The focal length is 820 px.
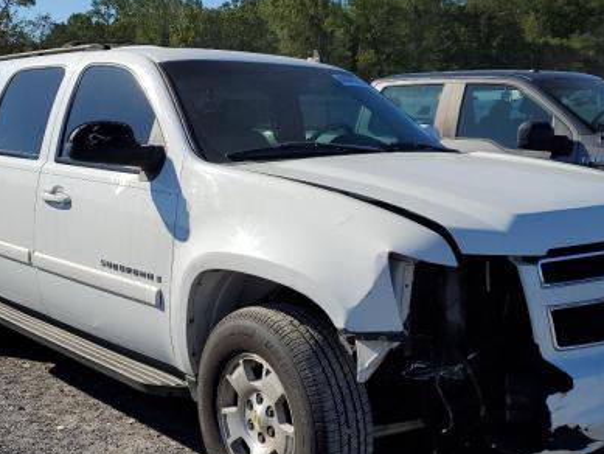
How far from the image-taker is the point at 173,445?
396 cm

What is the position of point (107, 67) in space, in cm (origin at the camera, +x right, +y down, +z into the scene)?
(-100, -82, 419)

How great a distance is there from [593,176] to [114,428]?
8.57 ft

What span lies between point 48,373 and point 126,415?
0.95 metres

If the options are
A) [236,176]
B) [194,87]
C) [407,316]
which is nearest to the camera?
[407,316]

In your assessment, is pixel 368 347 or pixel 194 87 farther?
pixel 194 87

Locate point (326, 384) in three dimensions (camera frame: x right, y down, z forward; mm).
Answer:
(85, 548, 2860)

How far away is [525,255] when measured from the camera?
2.73 meters

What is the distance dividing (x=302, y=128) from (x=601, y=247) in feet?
5.51

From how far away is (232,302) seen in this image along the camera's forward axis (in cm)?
351

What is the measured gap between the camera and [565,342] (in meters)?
2.80

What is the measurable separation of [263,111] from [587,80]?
15.7 feet

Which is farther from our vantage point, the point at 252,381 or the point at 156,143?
the point at 156,143

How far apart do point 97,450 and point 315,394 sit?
153 cm

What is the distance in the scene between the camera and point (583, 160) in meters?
6.67

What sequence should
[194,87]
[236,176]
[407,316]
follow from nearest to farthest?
[407,316], [236,176], [194,87]

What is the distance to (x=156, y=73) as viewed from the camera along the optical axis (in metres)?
3.91

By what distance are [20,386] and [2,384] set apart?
12 cm

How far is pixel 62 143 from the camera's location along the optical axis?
167 inches

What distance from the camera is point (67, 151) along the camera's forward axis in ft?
13.7

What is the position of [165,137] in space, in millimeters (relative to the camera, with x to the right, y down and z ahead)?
(-617, -403, 3674)

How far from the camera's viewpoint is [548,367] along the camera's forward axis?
108 inches
